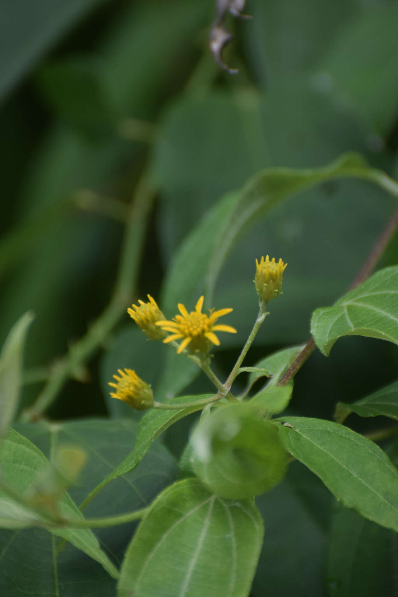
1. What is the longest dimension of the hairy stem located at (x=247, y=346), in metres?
It's about 0.017 m long.
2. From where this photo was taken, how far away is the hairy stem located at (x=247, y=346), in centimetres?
13.1 cm or so.
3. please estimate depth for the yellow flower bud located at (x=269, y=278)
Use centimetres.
It's about 14.1 cm away.
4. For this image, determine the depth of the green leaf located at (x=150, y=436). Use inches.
Around 5.1 in.
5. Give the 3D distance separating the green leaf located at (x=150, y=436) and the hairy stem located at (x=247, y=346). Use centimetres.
Roughly 2.3 cm.
